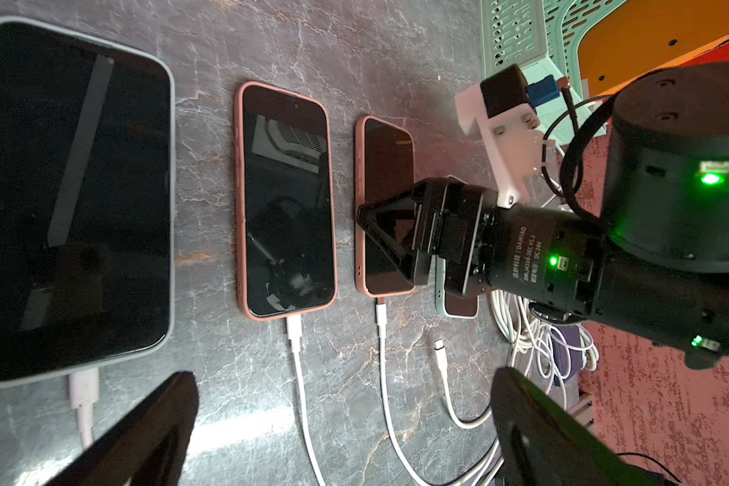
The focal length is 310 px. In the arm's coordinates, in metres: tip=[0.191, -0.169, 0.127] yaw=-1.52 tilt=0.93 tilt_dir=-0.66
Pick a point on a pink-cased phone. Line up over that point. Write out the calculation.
Pink-cased phone: pixel (239, 97)
Going straight down, the gripper lands at: (213, 328)
Gap right in the image ≈ 0.004 m
Gap up in the image ≈ 0.138 m
Image right, in the arm's axes = (cos(yaw), sin(yaw)) = (cos(-1.52), sin(-1.52)) = (0.051, -0.999)
Image up, in the arm's axes = (-sin(yaw), cos(yaw)) = (0.999, 0.051)
Move = gap right × image right + gap up × image up = 0.004 × (0.051, -0.999) + 0.138 × (0.999, 0.051) = (0.138, 0.003) m
New position = tip + move = (0.191, -0.169) + (0.138, 0.003) = (0.329, -0.166) m
Length of the move = √(0.138² + 0.003²) = 0.138 m
Lined up before the move (within 0.02 m)? 0.138 ≥ 0.02, so no
